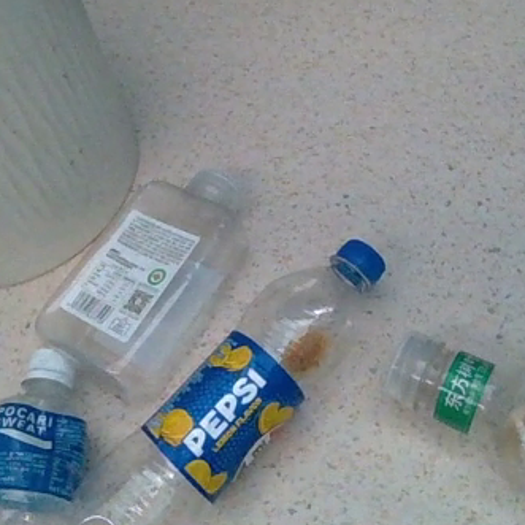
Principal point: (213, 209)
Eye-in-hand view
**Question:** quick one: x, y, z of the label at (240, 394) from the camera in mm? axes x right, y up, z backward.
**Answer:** (14, -99, -332)

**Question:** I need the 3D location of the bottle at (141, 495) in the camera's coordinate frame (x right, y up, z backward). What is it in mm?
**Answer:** (-37, -148, -318)

